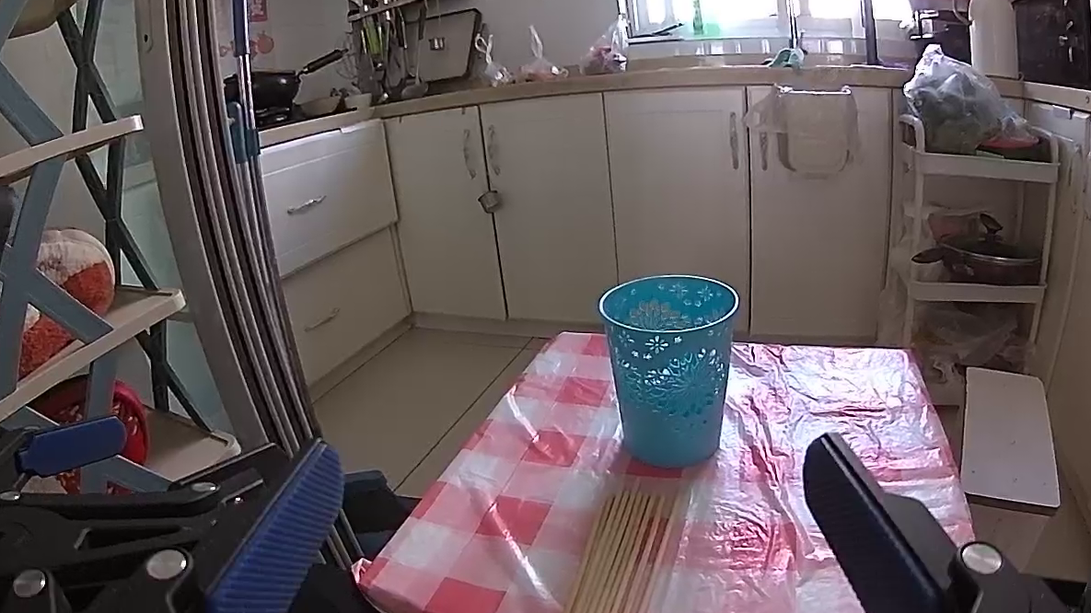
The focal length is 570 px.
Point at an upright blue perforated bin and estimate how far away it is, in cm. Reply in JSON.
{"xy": [668, 367], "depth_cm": 47.6}
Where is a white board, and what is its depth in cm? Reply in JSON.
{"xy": [1009, 436], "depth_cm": 66.5}
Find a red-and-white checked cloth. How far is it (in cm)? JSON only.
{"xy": [814, 591], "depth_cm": 35.2}
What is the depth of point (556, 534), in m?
0.454
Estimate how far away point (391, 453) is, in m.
1.280
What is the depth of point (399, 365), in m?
1.693
